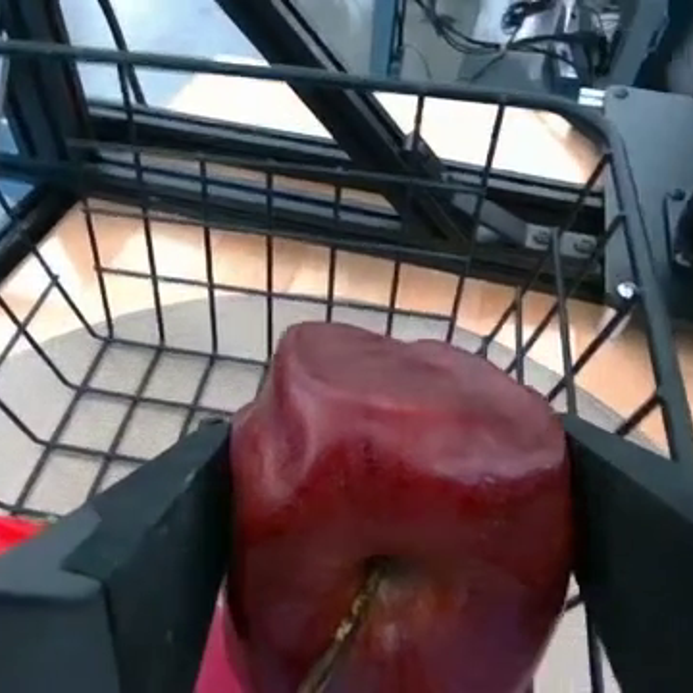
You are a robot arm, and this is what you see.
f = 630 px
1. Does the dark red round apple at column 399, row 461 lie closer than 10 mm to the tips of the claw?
No
